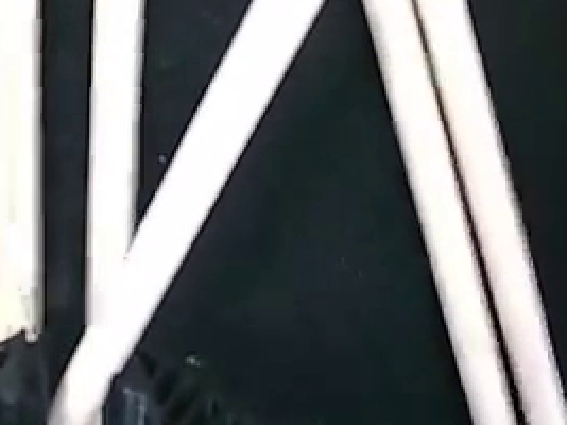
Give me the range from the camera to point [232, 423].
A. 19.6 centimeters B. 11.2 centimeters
B
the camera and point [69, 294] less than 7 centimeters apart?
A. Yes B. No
B
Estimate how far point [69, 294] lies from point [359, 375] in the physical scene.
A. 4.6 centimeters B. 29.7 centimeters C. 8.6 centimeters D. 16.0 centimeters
A
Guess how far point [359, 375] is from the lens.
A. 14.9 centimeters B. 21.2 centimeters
A
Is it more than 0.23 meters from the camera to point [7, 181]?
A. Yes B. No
B
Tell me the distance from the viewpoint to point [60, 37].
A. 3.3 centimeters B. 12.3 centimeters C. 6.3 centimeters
B
